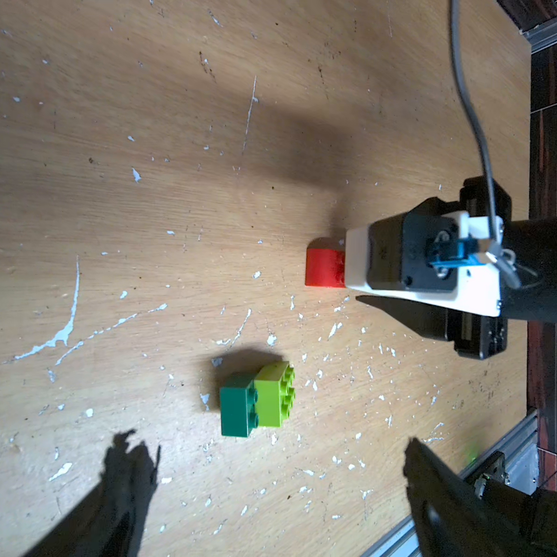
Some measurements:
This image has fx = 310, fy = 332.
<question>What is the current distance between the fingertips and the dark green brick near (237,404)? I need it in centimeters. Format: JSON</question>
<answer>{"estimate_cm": 12}</answer>
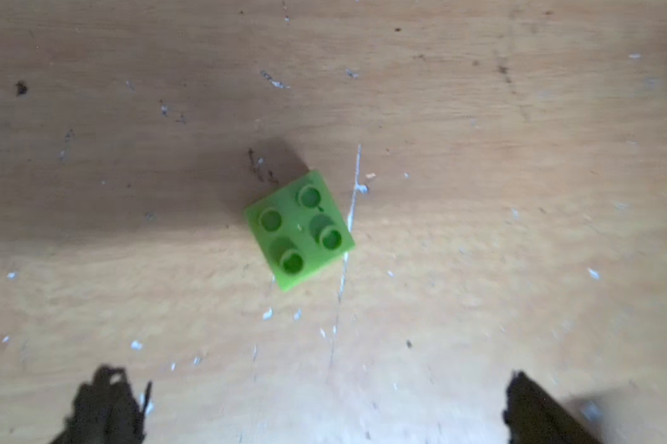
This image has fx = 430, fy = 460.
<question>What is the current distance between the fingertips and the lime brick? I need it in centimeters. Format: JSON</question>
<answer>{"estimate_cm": 7}</answer>
